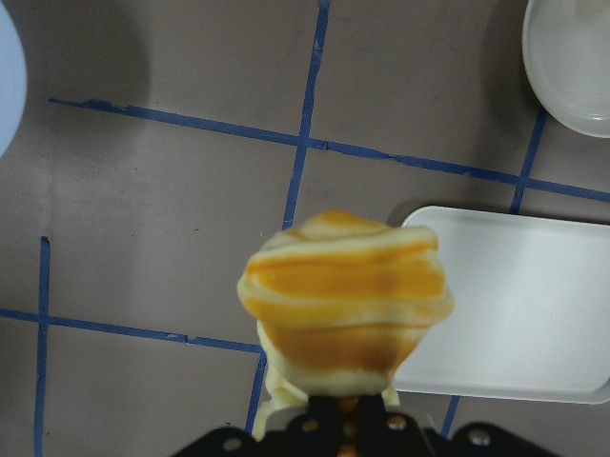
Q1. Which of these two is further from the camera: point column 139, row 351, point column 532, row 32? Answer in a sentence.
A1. The more distant is point column 139, row 351.

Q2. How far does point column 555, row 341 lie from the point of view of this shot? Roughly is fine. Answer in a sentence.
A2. That's 52 centimetres.

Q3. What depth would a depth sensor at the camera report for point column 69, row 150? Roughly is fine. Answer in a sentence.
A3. The camera is 44 centimetres from point column 69, row 150.

